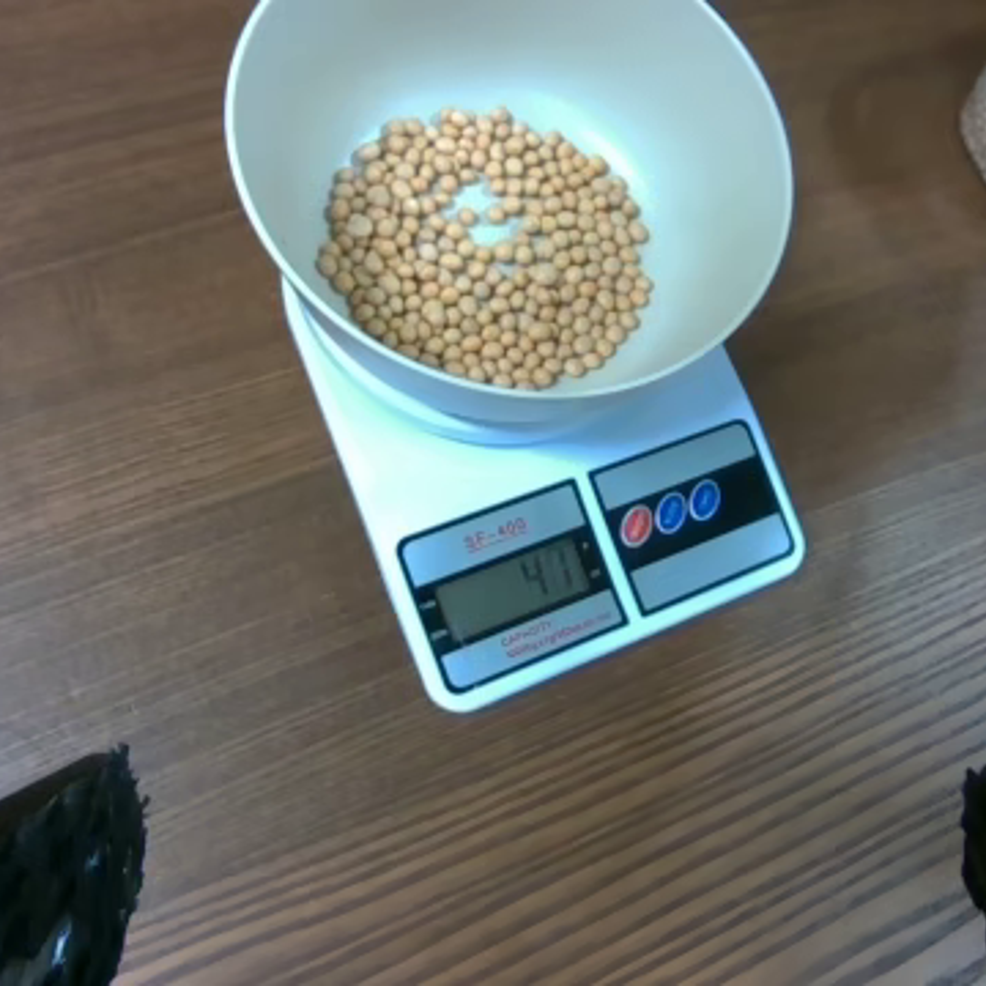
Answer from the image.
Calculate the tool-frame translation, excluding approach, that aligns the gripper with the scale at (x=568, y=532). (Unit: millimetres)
2 millimetres to the left; 79 millimetres down
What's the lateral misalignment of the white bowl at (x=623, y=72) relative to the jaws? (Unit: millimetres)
17 millimetres to the right
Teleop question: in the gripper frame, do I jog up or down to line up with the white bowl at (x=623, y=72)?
up
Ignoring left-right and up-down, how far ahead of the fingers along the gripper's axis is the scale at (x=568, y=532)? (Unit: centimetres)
~20.6 centimetres
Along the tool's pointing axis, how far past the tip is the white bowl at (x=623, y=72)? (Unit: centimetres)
~27.9 centimetres
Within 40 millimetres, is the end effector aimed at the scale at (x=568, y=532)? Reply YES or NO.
NO
